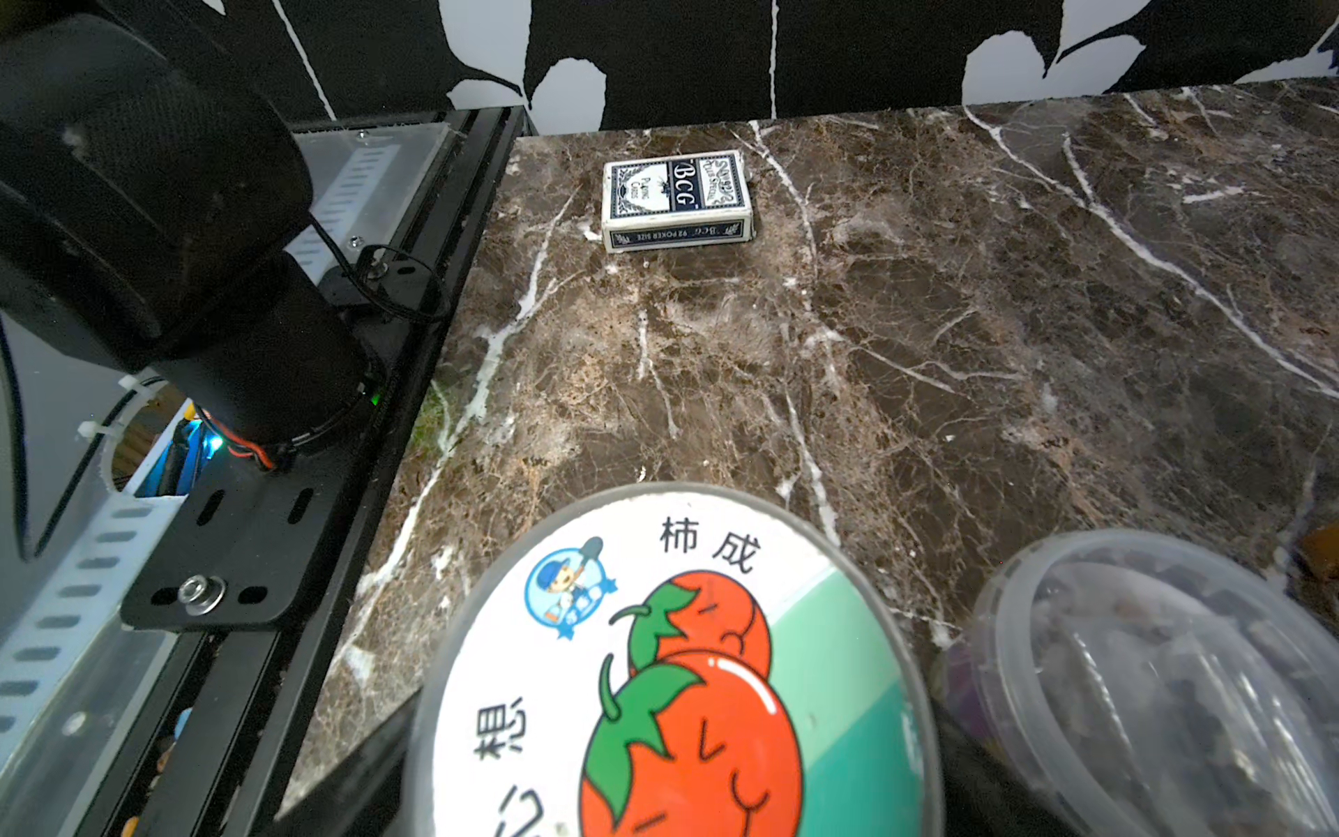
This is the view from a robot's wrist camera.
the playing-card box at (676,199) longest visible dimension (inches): 3.5
